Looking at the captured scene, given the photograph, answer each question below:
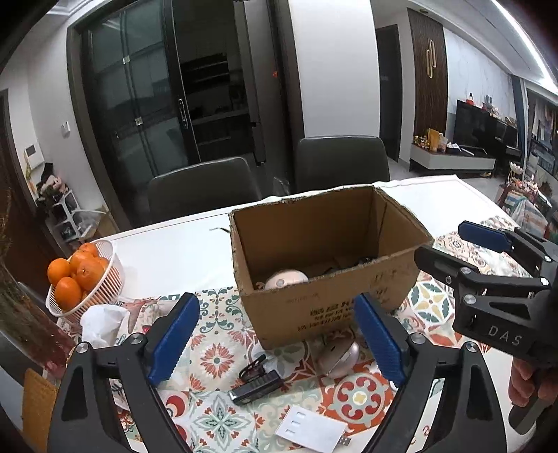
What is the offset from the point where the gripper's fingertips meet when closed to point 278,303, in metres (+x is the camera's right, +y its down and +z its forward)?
(0.002, 0.030, 0.072)

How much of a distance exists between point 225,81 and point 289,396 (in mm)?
1944

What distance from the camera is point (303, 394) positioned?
22.3 centimetres

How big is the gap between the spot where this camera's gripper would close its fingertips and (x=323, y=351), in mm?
177

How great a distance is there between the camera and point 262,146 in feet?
4.999

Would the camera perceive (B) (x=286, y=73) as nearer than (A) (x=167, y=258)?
No

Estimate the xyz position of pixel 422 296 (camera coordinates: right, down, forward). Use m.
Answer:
(0.258, 0.105, 0.305)

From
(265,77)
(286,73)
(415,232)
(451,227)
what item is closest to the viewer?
(415,232)

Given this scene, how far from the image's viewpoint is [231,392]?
0.213 metres

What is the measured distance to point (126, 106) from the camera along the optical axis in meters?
0.990

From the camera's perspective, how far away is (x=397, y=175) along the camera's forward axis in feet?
7.517

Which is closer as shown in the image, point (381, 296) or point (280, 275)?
point (381, 296)

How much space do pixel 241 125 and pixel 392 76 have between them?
90.49 inches

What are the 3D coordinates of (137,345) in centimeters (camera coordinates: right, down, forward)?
(-5.6, 4.4, 6.5)

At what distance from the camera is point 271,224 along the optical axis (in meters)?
0.319

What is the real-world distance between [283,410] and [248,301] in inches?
6.57

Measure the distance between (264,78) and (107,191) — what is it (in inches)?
56.64

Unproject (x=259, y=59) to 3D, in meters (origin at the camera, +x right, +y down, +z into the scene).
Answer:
(-0.117, -1.219, 1.090)

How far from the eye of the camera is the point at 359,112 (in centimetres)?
121.7

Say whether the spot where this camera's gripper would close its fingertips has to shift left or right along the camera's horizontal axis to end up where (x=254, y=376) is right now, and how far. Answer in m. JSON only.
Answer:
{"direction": "left", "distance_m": 0.028}

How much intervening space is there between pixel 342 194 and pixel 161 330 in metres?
0.297

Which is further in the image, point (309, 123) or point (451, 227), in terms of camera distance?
point (309, 123)

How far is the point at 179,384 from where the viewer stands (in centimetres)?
24.0

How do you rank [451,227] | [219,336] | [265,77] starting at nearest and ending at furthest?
1. [219,336]
2. [451,227]
3. [265,77]

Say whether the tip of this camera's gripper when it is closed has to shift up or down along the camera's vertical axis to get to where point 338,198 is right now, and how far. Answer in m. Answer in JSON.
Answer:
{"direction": "up", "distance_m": 0.093}

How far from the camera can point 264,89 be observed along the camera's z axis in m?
1.242

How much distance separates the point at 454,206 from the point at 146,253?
90.9 centimetres
